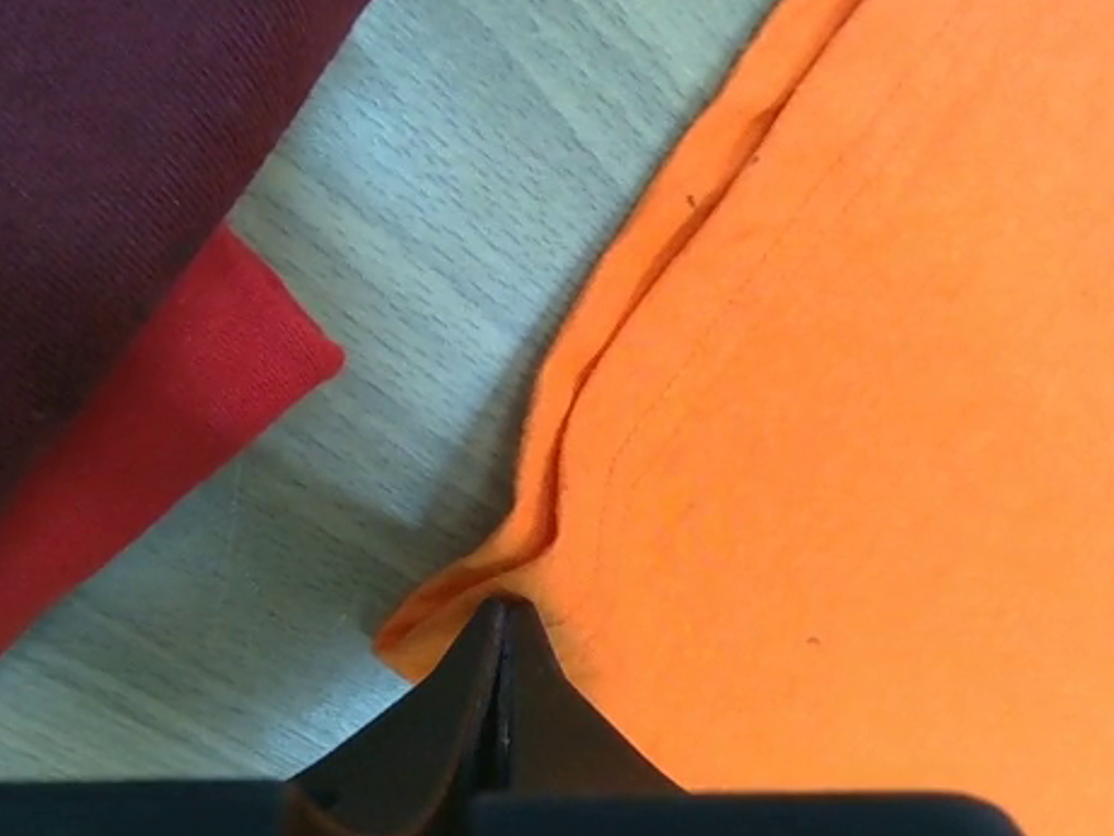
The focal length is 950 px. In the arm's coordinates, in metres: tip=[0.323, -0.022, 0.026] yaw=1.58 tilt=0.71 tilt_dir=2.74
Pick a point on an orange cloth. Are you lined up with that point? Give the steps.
Orange cloth: at (917, 465)
Where the gripper would land, going straight down: (485, 603)
Gap right in the image ≈ 0.086 m
Gap up in the image ≈ 0.018 m
Image right, in the arm's axes = (cos(yaw), sin(yaw)) = (cos(1.58), sin(1.58)) = (-0.009, 1.000)
Image up, in the arm's axes = (-sin(yaw), cos(yaw)) = (-1.000, -0.009)
Move = gap right × image right + gap up × image up = 0.086 × (-0.009, 1.000) + 0.018 × (-1.000, -0.009) = (-0.019, 0.086) m
New position = tip + move = (0.323, -0.022) + (-0.019, 0.086) = (0.304, 0.064) m
Length of the move = √((-0.019)² + 0.086²) = 0.088 m
Lined up (within 0.02 m)? 0.088 ≥ 0.02, so no
